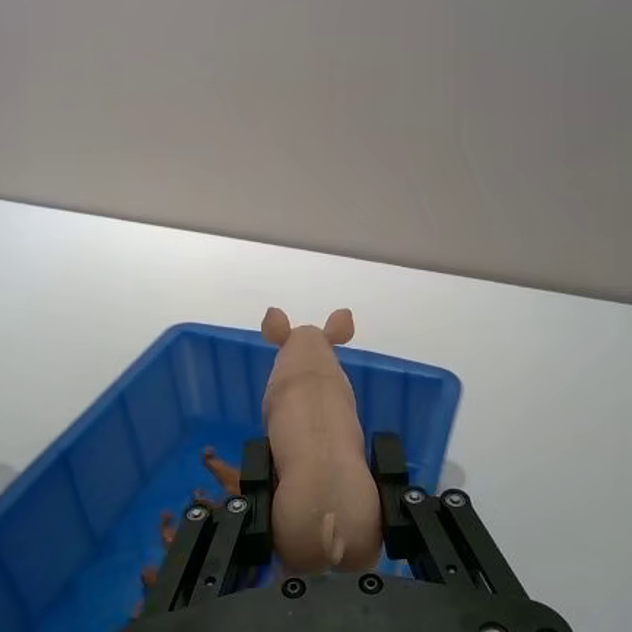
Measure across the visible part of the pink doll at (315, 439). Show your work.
Physical span ≈ 2.5 cm
Opposite edges: (271, 443), (363, 435)
Apparent span = √((363 − 271)² + (443 − 435)²) = 92 px
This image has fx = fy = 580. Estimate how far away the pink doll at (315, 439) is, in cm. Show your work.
Distance from the camera = focal length × physical span ÷ apparent span = 580 × 2.5 ÷ 92 = 15.8 cm
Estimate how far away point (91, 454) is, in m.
0.291
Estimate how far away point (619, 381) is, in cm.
41.4
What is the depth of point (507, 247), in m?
0.530
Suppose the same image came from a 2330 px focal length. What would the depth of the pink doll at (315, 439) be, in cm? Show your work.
Distance from the camera = focal length × physical span ÷ apparent span = 2330 × 2.5 ÷ 92 = 63.3 cm
